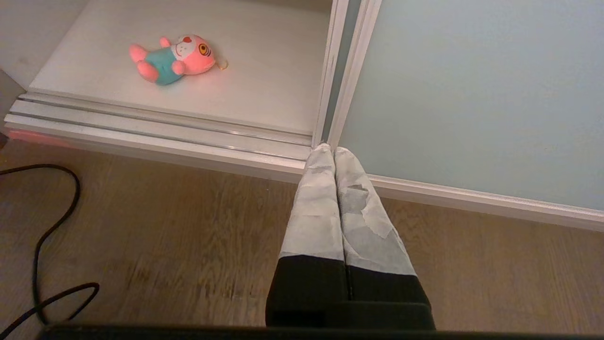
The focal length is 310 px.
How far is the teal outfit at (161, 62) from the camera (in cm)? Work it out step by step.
Actual size: about 7.9 cm
Edges: (156, 50), (171, 82)
Apparent size = sqrt((171 - 156)^2 + (82 - 50)^2) = 35 px
Depth = focal length * actual size / apparent size = 310 * 7.9 / 35 = 70.0 cm
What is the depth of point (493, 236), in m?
0.726
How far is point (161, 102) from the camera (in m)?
0.732
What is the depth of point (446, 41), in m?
0.358
